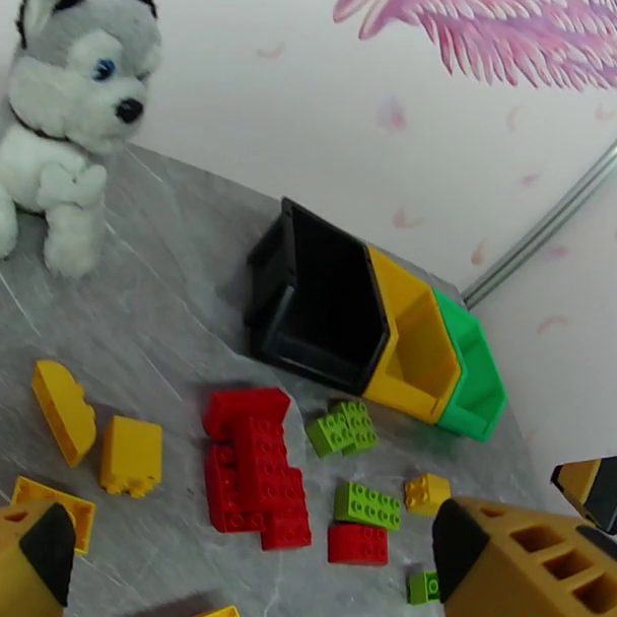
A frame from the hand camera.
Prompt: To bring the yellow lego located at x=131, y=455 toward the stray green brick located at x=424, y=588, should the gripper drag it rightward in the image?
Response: Yes.

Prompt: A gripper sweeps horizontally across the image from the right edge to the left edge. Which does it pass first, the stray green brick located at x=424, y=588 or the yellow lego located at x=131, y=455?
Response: The stray green brick.

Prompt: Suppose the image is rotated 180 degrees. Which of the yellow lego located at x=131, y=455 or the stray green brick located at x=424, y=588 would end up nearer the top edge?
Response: The stray green brick.

